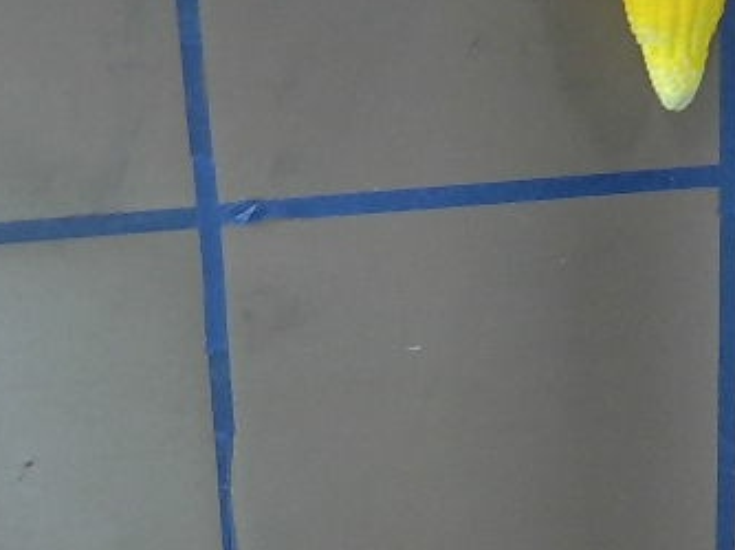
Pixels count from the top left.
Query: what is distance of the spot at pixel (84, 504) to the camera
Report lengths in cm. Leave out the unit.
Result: 47.5
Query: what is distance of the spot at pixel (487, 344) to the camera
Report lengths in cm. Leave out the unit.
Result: 48.1
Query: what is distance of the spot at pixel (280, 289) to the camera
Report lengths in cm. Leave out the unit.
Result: 46.6
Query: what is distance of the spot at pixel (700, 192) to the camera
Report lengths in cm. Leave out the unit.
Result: 47.8
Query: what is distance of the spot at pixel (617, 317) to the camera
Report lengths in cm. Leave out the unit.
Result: 48.5
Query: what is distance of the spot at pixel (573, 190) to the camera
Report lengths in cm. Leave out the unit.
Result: 47.2
